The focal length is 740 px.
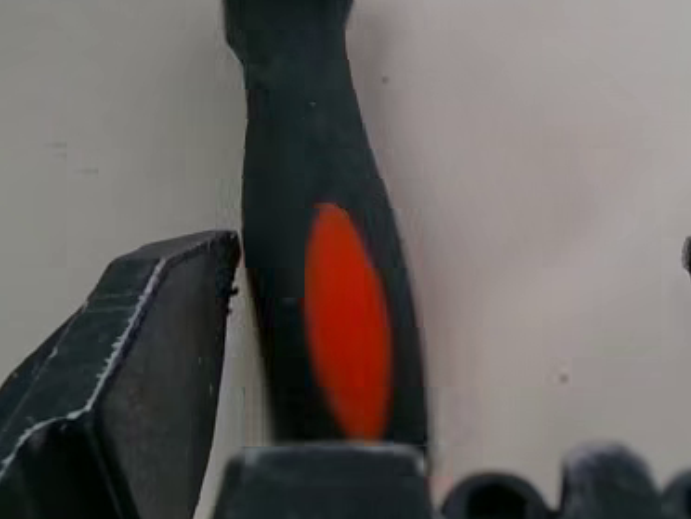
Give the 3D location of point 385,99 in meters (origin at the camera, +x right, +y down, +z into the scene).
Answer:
(0.008, -0.029, 0.133)

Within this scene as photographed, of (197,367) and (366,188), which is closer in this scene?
(197,367)

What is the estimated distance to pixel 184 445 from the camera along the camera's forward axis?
81mm

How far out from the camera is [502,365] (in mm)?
124

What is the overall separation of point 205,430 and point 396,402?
0.104 feet

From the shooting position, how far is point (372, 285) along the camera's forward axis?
0.362ft

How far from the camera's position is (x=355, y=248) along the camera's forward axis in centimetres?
11.1

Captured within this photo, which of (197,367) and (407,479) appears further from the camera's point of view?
(197,367)

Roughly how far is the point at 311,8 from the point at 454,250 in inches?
1.86

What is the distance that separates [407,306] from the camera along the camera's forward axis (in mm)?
114

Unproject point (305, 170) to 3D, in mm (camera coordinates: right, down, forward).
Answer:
(-6, -14, 113)

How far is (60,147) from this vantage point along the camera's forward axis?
4.83 inches

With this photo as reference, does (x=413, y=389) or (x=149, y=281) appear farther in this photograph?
(x=413, y=389)

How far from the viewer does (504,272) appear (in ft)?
0.42

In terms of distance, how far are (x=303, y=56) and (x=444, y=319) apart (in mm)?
49

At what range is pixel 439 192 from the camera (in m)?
0.13

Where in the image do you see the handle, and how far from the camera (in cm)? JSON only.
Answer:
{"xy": [333, 259], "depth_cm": 10.9}
